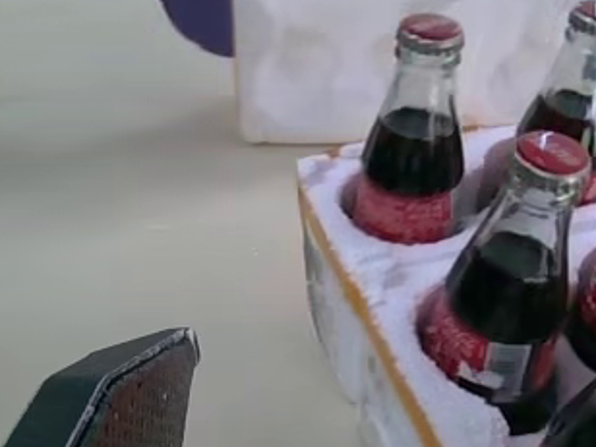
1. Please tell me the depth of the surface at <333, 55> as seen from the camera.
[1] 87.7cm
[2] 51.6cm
2
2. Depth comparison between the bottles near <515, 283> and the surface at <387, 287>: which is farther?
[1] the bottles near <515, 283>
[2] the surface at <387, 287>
2
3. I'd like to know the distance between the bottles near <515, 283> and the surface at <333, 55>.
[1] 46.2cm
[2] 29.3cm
2
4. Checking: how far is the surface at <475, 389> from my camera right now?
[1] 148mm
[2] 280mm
2
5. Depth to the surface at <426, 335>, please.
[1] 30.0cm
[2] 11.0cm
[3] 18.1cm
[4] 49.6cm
1
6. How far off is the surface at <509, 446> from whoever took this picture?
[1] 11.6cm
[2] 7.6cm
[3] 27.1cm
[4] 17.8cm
3
